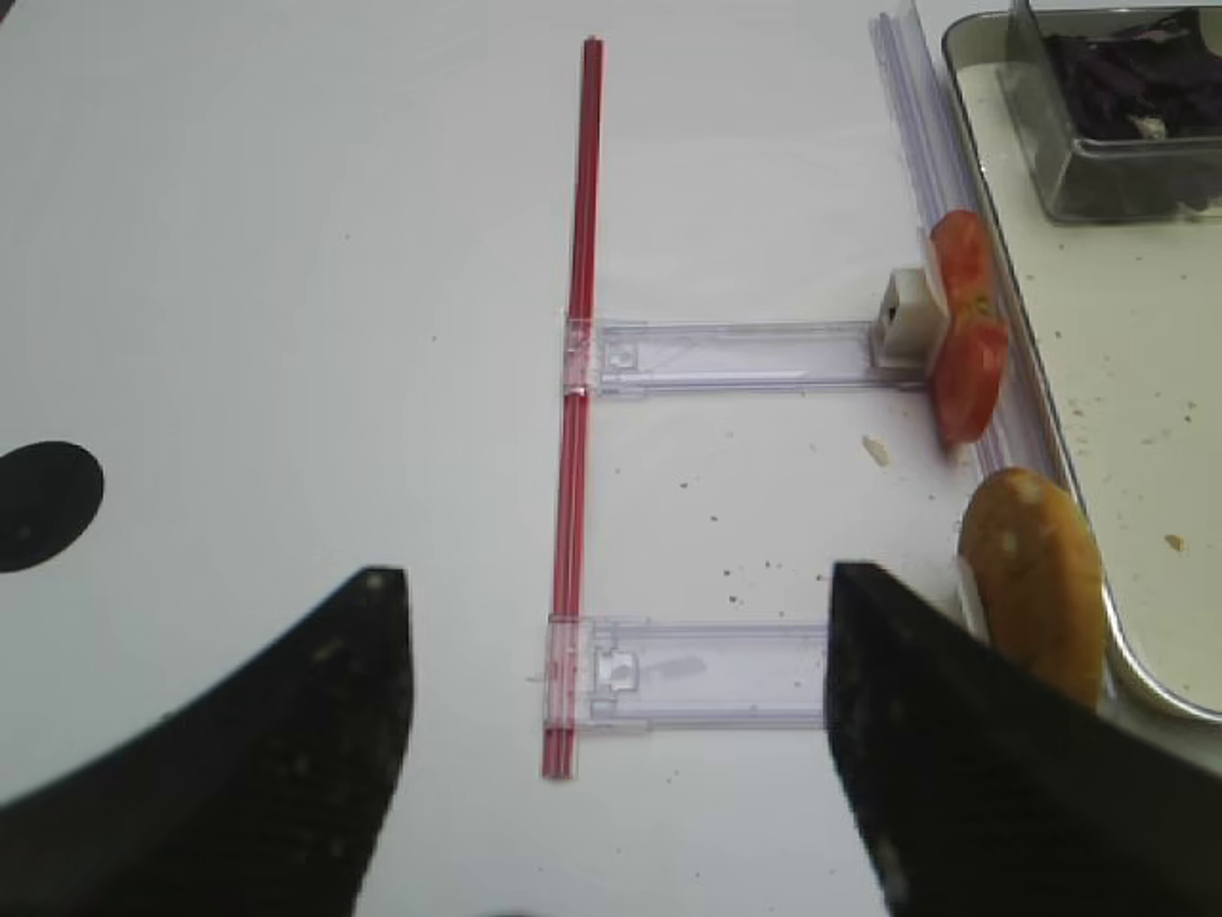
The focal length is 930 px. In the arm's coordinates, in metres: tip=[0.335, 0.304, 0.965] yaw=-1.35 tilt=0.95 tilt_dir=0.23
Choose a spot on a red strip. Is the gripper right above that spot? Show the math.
Red strip: pixel (569, 507)
Where the gripper would land: (625, 869)
Offset right in the image ≈ -0.019 m
Offset up in the image ≈ 0.128 m
Image right, in the arm's axes = (cos(yaw), sin(yaw)) = (cos(-1.35), sin(-1.35)) = (0.219, -0.976)
Image up, in the arm's axes = (-sin(yaw), cos(yaw)) = (0.976, 0.219)
Move = offset right * image right + offset up * image up = -0.019 * (0.219, -0.976) + 0.128 * (0.976, 0.219) = (0.121, 0.047) m
Goal = tip + move = (0.335, 0.304) + (0.121, 0.047) = (0.456, 0.351) m
Distance to move = sqrt(0.121^2 + 0.047^2) = 0.130 m
Lined up (within 0.02 m)? 0.130 >= 0.02, so no
